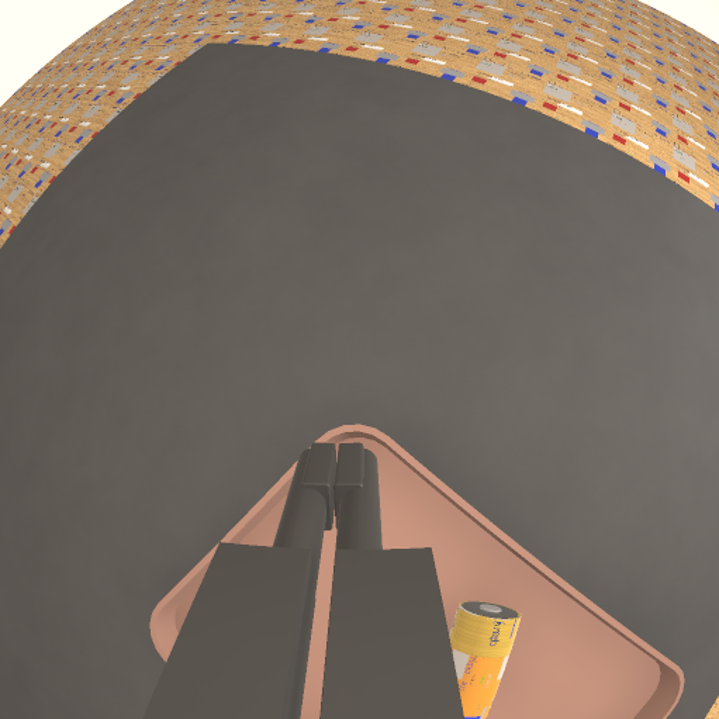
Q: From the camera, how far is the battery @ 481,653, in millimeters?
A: 143 mm
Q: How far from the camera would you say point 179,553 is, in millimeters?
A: 201 mm
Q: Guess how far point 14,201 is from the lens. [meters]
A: 1.397 m
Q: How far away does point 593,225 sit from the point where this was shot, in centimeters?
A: 25.2 cm
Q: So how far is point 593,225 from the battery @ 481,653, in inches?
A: 11.3 in
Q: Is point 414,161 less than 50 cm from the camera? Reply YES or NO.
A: YES
